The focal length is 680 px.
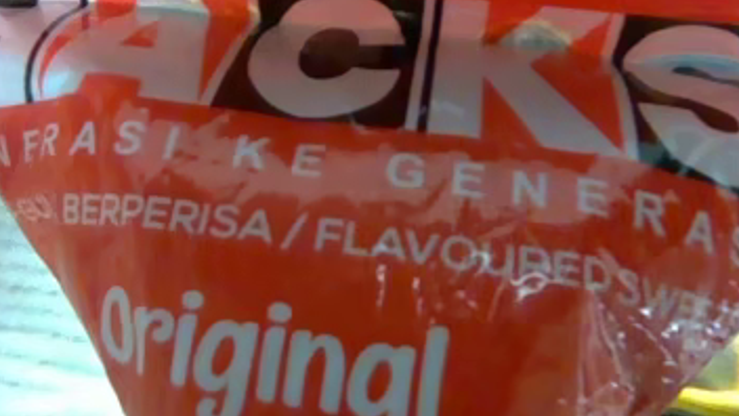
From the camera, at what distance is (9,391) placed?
0.224 metres

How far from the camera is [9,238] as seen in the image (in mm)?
213

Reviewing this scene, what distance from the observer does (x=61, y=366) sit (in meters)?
0.226

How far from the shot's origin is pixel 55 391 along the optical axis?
0.227m

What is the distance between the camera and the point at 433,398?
0.197 ft

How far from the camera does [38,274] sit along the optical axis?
8.56 inches

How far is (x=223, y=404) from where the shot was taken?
6.0 cm
